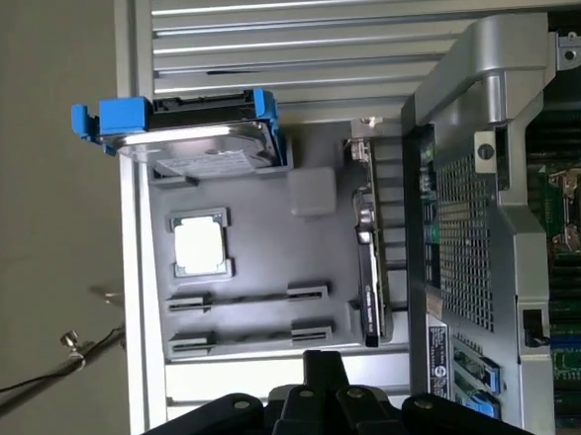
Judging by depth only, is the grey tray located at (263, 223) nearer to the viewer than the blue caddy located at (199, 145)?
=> nope
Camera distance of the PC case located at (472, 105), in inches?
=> 9.6
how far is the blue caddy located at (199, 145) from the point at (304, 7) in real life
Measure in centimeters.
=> 22.6
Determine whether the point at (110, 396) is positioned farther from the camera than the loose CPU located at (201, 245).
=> yep
